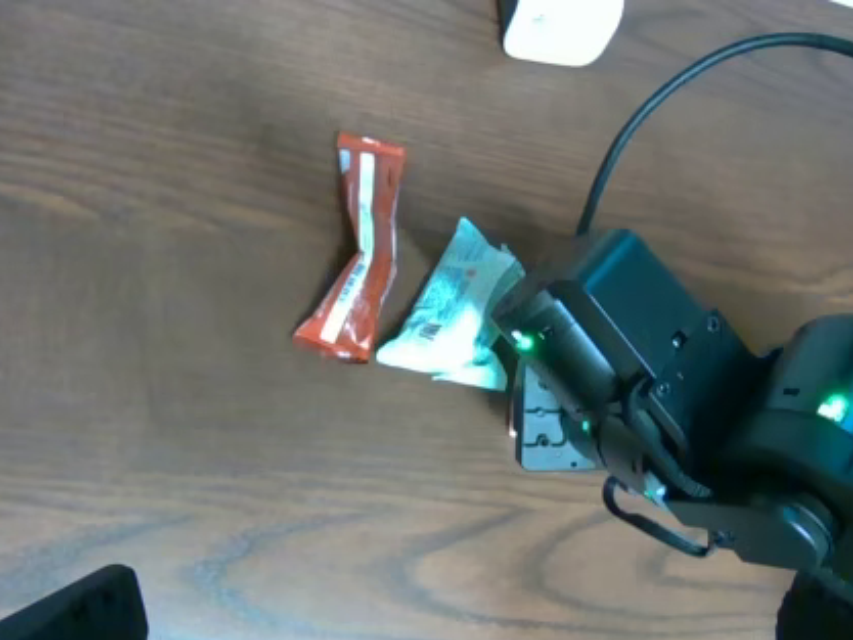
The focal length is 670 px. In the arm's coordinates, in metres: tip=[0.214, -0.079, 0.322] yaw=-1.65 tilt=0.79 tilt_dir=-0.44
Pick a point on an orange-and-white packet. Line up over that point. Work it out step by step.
Orange-and-white packet: at (340, 330)
Where the gripper would land: (266, 564)
Gap right in the image ≈ 0.031 m
Gap up in the image ≈ 0.145 m
Image right, in the arm's axes = (cos(yaw), sin(yaw)) = (cos(-1.65), sin(-1.65)) = (-0.079, -0.997)
Image up, in the arm's axes = (-sin(yaw), cos(yaw)) = (0.997, -0.079)
Move = gap right × image right + gap up × image up = 0.031 × (-0.079, -0.997) + 0.145 × (0.997, -0.079) = (0.142, -0.042) m
Target = tip + move = (0.214, -0.079) + (0.142, -0.042) = (0.356, -0.121) m
Length of the move = √(0.142² + (-0.042)²) = 0.148 m
Lined up already (within 0.02 m)? 0.148 ≥ 0.02, so no
